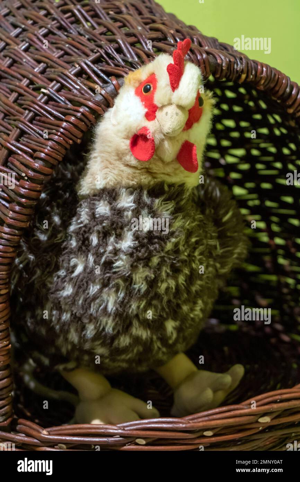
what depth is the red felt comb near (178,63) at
About 0.582 m from the camera.
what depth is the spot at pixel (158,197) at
About 0.633 m from the camera.
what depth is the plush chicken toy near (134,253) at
About 0.623 m from the camera.
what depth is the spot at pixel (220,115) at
About 0.803 m from the camera.
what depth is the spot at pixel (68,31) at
About 0.669 m from the camera.
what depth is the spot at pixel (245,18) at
About 0.926 m from the camera.
